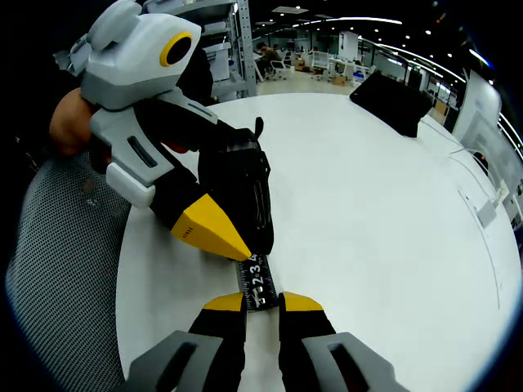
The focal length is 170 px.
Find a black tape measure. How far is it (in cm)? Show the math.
Pixel: (255, 279)
Edges: (239, 287), (272, 278)
Size in the image = sqrt((272 - 239)**2 + (287 - 278)**2) = 34 px
Real size ~ 2.5 cm
Distance from the camera = focal length * real size / size in the image = 170 * 2.5 / 34 = 12.5 cm
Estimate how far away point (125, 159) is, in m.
0.071
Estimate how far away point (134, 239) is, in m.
0.165
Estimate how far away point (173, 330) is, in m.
0.107
